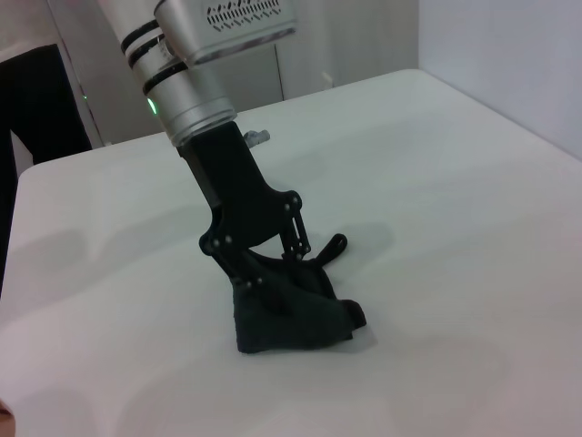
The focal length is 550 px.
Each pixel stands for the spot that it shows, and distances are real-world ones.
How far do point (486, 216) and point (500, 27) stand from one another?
254mm

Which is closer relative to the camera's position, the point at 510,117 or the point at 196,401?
the point at 196,401

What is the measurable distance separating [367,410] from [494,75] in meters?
0.476

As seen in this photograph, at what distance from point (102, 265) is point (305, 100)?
15.41 inches

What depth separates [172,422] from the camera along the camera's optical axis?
380mm

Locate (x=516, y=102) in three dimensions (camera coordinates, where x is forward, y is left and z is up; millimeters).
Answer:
(658, -260, 139)

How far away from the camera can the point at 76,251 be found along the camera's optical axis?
55.0 centimetres

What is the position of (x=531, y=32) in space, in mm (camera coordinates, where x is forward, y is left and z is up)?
(601, -253, 202)

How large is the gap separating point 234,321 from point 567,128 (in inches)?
16.18

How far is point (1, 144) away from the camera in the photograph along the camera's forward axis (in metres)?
1.179

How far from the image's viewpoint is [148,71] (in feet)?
1.125

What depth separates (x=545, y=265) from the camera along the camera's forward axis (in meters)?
0.468

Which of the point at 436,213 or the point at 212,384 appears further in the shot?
the point at 436,213

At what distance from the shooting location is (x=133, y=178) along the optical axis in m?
0.657

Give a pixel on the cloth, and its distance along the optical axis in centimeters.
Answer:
(291, 319), 40.8 centimeters

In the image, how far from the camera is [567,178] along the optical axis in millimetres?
567

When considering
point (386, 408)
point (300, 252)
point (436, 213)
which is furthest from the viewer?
point (436, 213)

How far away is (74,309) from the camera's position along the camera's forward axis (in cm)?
48.3
